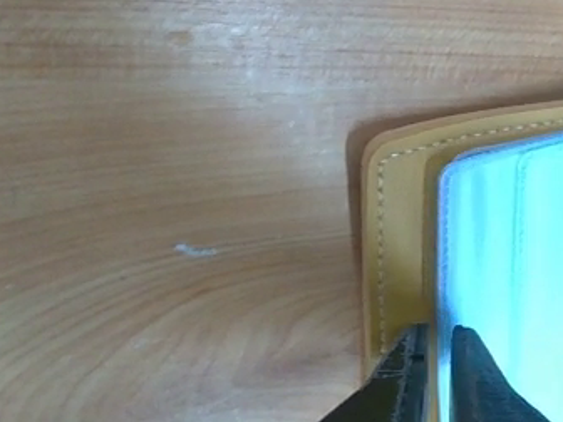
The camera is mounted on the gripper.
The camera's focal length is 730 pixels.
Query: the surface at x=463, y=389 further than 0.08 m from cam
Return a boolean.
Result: True
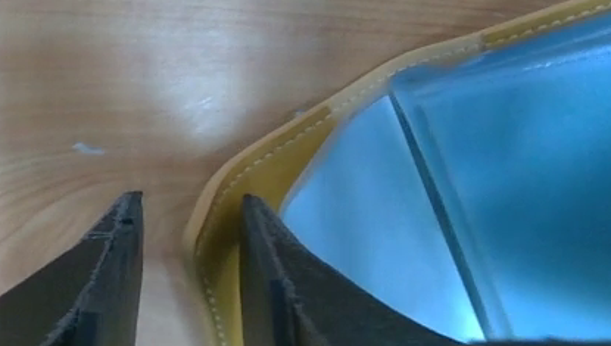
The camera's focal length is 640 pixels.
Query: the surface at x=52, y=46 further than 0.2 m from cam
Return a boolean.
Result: False
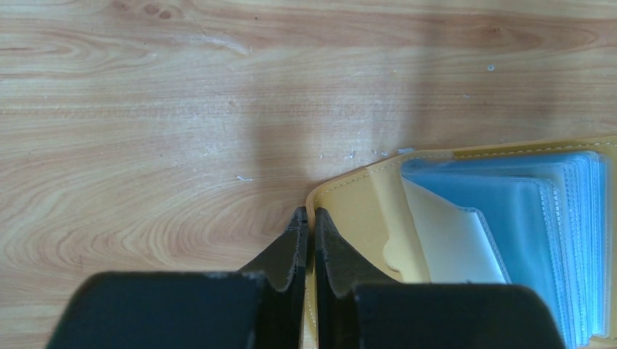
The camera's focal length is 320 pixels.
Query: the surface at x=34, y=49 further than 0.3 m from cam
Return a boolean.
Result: False
